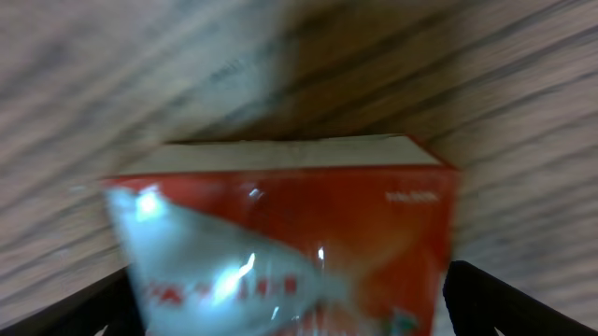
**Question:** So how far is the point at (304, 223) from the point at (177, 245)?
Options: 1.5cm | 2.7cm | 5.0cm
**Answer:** 2.7cm

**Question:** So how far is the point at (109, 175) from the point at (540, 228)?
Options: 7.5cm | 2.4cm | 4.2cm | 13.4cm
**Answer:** 13.4cm

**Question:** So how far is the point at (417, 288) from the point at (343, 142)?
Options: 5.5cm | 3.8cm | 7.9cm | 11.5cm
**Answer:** 3.8cm

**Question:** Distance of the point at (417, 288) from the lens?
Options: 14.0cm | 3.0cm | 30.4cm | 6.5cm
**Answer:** 6.5cm

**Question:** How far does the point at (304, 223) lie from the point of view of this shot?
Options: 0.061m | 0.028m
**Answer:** 0.061m

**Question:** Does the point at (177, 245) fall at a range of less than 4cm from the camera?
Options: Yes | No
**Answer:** No

